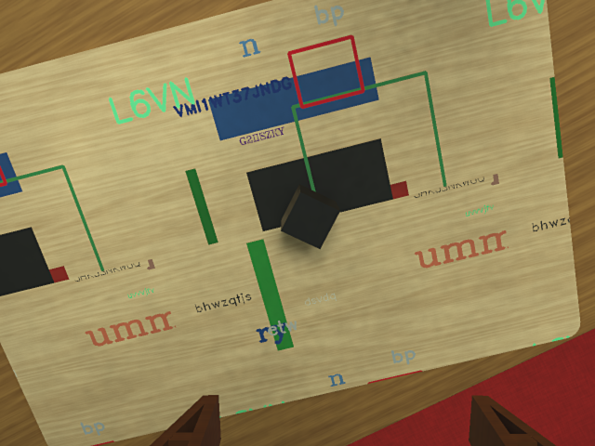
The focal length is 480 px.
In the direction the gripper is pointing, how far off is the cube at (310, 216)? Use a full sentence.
In the pointing direction, the distance still to close between the jaws and the cube at (310, 216) is 222 mm.
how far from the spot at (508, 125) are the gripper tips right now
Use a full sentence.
The separation between the fingertips and the spot at (508, 125) measures 308 mm.
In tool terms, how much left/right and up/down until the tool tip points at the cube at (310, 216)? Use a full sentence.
To point right at the cube at (310, 216), I need to shift 10 mm to the left and 14 mm up.
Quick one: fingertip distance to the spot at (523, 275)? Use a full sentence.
The spot at (523, 275) lies roughly 320 mm from the fingertips.
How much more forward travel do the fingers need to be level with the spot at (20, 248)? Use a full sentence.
To be level with the spot at (20, 248), the gripper must still advance 248 mm.
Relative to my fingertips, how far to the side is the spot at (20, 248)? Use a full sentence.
The lateral offset of the spot at (20, 248) from the gripper fingertips is 248 mm to the left.
